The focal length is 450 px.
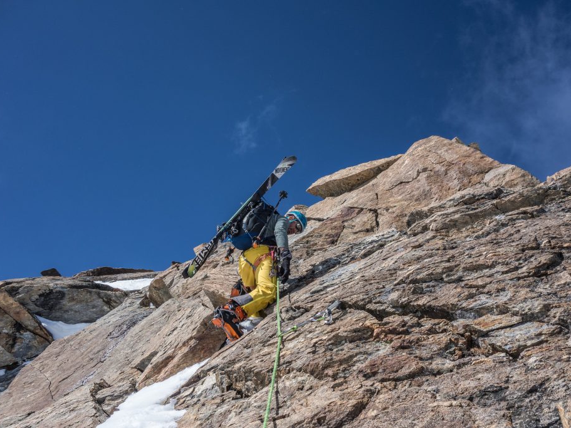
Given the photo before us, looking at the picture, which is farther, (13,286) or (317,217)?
(13,286)

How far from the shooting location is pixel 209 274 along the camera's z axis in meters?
13.2

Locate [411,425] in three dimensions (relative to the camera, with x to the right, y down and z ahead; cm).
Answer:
(122, 204, 436)

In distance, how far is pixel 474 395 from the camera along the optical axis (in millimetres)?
4419

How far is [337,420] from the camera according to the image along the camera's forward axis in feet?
16.3

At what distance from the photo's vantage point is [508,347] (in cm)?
488

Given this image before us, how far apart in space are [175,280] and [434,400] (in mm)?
14025

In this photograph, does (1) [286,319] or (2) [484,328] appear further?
(1) [286,319]

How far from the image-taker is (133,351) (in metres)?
12.5

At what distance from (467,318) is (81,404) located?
881 centimetres

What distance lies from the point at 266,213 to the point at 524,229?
6.02 metres

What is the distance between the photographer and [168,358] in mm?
10199

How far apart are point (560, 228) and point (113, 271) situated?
29.6m

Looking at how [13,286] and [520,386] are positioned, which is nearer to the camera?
[520,386]

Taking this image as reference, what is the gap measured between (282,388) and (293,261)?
5999 millimetres

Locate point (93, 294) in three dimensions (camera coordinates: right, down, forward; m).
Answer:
(-9.61, 4.01, 22.89)

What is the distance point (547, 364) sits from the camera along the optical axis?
4421mm

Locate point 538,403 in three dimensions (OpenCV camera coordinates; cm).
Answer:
(229, 172, 406)

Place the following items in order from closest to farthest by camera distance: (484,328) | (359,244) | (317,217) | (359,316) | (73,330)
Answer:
(484,328) → (359,316) → (359,244) → (317,217) → (73,330)

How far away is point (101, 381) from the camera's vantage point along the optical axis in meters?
11.3

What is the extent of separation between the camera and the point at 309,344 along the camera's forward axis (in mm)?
6448

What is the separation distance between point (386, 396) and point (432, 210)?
5.69 meters

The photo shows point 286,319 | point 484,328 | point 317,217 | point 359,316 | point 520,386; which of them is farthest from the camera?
point 317,217
